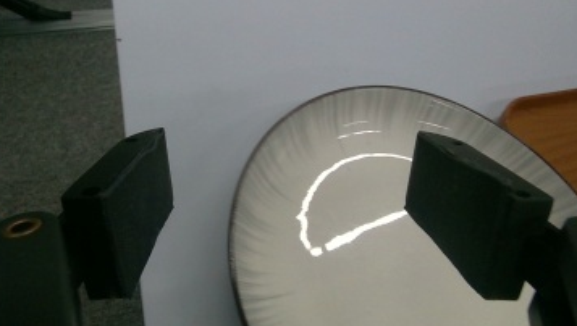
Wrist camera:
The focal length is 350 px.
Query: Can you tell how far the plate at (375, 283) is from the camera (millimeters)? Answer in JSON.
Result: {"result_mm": 172}
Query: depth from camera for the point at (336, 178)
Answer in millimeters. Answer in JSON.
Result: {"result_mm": 196}
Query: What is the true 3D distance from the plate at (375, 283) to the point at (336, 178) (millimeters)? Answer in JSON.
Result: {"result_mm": 57}
